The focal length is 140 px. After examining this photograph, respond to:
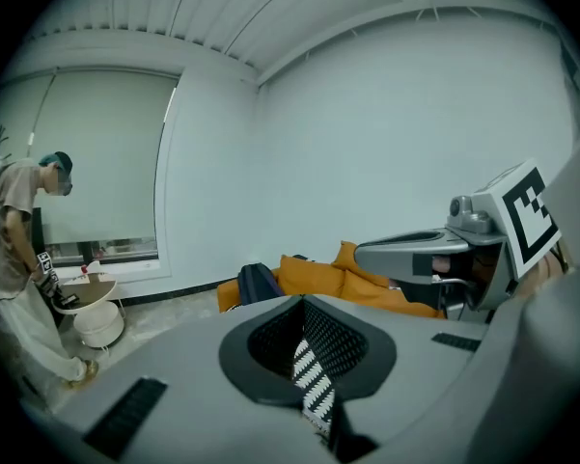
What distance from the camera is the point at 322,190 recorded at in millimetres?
1095

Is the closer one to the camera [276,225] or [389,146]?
[389,146]

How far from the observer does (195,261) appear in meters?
1.49

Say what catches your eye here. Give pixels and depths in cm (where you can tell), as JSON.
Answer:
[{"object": "round white table", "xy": [89, 295]}, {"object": "orange sofa cushions", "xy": [325, 276], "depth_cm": 89.4}, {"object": "dark blue backpack", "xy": [259, 284]}, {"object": "person", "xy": [21, 262]}]

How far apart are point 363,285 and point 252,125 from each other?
2.10m

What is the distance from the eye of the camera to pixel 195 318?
3.791 ft

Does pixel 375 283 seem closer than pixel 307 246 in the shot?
Yes

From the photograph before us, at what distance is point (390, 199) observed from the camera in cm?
76.5

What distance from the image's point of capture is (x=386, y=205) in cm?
78.5

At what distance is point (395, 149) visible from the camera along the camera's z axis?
27.63 inches

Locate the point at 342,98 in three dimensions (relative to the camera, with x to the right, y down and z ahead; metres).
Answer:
(0.414, -1.095, 0.884)

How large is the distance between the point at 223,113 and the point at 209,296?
2.14 metres

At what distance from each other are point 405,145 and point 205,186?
1.80 m

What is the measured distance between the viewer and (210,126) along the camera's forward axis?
4.234 feet

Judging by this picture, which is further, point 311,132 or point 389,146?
point 311,132

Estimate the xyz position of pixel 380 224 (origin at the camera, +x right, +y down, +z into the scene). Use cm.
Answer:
(57.1, -4.6, 81.9)

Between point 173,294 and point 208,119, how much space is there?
1.99 meters

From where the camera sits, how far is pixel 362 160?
33.90 inches
